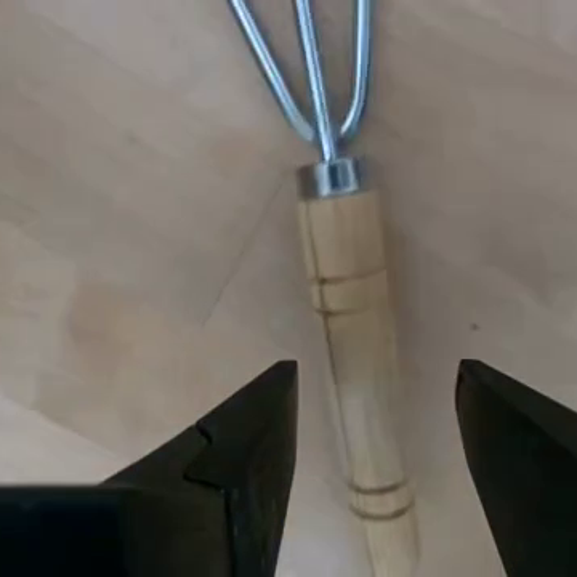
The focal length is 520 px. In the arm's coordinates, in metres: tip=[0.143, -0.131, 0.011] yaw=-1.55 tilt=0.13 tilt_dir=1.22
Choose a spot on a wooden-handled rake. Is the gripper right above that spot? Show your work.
Wooden-handled rake: at (347, 353)
Going straight down, the gripper lands at: (375, 355)
Gap right in the image ≈ -0.006 m
Gap up in the image ≈ 0.001 m
Image right, in the arm's axes = (cos(yaw), sin(yaw)) = (cos(-1.55), sin(-1.55)) = (0.021, -1.000)
Image up, in the arm's axes = (-sin(yaw), cos(yaw)) = (1.000, 0.021)
Move = gap right · image right + gap up · image up = -0.006 · (0.021, -1.000) + 0.001 · (1.000, 0.021) = (0.001, 0.006) m
Target = tip + move = (0.143, -0.131) + (0.001, 0.006) = (0.144, -0.125) m
Length of the move = √(0.001² + 0.006²) = 0.006 m
Lined up (within 0.02 m)? 0.006 < 0.02, so yes
